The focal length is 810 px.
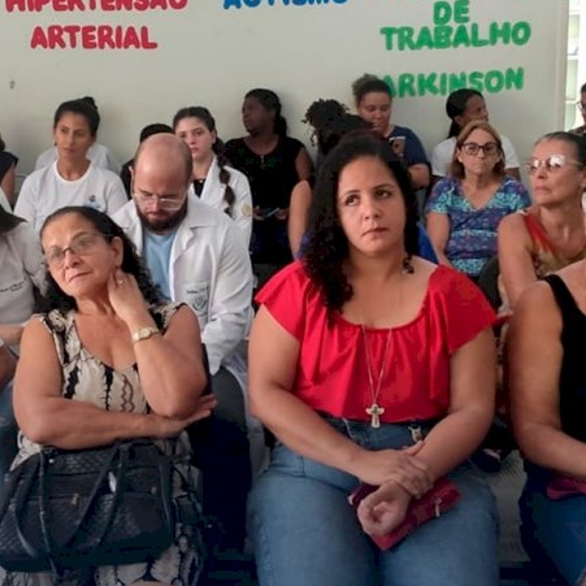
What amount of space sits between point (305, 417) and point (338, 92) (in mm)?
3469

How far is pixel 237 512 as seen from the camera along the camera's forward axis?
6.16ft

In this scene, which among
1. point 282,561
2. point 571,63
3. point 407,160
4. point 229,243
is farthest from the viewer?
point 571,63

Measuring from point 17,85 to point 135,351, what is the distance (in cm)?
363

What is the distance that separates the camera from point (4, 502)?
155 cm

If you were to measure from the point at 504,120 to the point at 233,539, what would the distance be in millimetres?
3672

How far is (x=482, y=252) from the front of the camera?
329 centimetres

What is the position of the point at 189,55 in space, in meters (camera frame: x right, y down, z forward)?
(-0.62, -1.42, 4.75)

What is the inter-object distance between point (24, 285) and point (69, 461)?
100cm

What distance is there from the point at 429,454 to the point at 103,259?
810 mm

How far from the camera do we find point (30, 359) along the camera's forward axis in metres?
1.72

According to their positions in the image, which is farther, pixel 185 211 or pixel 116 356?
pixel 185 211

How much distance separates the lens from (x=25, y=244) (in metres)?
2.47

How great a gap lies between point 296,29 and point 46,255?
329 cm

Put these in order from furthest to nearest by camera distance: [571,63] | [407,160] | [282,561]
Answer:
1. [571,63]
2. [407,160]
3. [282,561]

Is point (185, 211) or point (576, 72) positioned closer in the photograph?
point (185, 211)

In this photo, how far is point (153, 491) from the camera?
5.14ft

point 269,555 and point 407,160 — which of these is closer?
point 269,555

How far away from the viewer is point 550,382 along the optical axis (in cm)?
168

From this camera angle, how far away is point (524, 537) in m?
1.80

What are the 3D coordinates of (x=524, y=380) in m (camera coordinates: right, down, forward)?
(0.47, 0.18, 1.70)

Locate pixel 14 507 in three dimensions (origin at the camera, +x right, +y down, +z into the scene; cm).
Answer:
(-53, 40, 153)

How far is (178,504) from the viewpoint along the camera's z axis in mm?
1627
